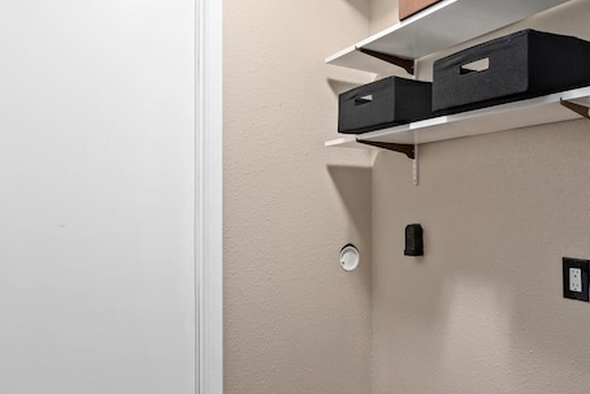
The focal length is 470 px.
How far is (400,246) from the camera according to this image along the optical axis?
2025 mm

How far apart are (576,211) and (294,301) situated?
1142 millimetres

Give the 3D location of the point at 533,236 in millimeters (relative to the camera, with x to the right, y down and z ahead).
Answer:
(773, 126, 1460)

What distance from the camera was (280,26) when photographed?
1998 millimetres

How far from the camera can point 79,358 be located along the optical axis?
166 cm

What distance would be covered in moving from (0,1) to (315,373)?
177cm

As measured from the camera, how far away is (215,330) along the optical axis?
181 cm

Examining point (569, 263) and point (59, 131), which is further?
point (59, 131)

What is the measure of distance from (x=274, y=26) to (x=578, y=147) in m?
1.26

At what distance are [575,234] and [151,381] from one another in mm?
1543

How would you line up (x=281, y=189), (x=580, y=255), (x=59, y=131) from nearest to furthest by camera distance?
1. (x=580, y=255)
2. (x=59, y=131)
3. (x=281, y=189)

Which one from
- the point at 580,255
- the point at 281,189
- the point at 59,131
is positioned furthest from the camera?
the point at 281,189

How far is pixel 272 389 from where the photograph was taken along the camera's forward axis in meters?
1.94

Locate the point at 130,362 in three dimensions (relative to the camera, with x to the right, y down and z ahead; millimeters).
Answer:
(-590, 599, 1738)

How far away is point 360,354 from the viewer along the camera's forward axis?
7.09 ft

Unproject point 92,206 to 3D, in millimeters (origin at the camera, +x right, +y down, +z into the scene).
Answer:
(-693, 33, 1694)

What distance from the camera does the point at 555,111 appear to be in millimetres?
1259

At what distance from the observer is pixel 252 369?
190 cm

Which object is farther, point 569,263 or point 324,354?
point 324,354

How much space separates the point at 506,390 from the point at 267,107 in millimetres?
1396

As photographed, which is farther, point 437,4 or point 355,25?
point 355,25

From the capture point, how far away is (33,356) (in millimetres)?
1591

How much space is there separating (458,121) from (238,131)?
0.87 metres
